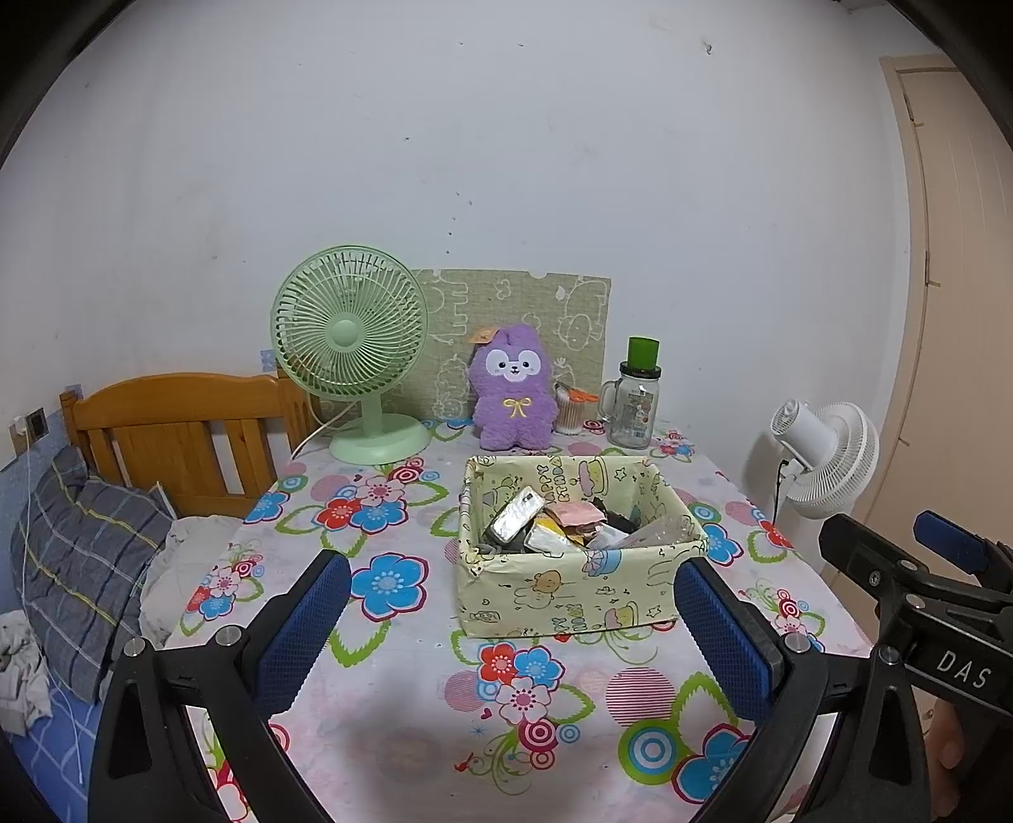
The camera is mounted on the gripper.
From the camera's view, relative to the fabric box near (571, 592), the green desk fan near (349, 321) is on the left.
Measured against the purple plush toy near (515, 413), the green desk fan near (349, 321) falls to the left in the image.
the depth move for the fabric box near (571, 592) to reach the purple plush toy near (515, 413), relative to the camera, is farther
Along the image's vertical axis, the fabric box near (571, 592) is displaced from the purple plush toy near (515, 413) in this direction: down.
Toward the fabric box near (571, 592), the green desk fan near (349, 321) must move in the image in this vertical direction: down.
versus the green desk fan near (349, 321), the fabric box near (571, 592) in camera depth: closer
